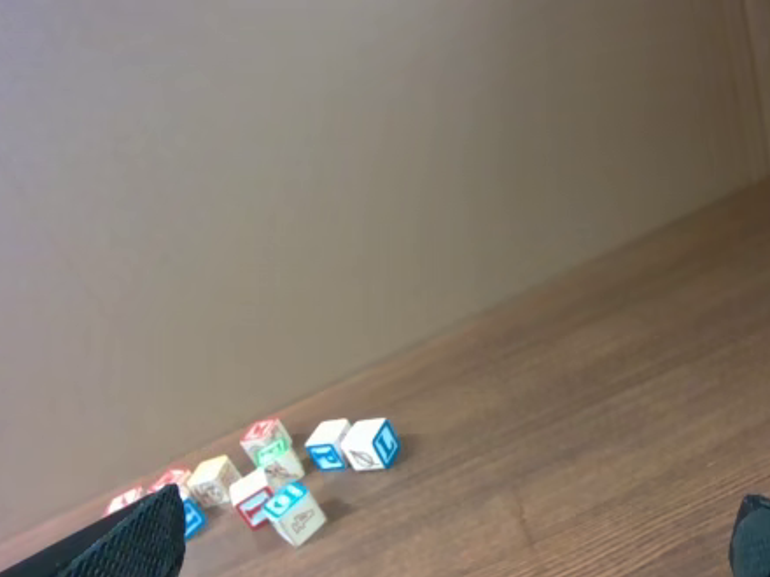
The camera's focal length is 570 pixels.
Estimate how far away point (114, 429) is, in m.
0.608
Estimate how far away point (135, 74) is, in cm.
50.9
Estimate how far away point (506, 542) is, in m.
0.343
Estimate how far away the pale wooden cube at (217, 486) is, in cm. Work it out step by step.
True size: about 4.3 cm
Endpoints: (201, 463), (228, 501)
Apparent size = sqrt((228 - 201)^2 + (501 - 463)^2) = 47 px
Distance = focal length * true size / apparent size = 570 * 4.3 / 47 = 52.1 cm
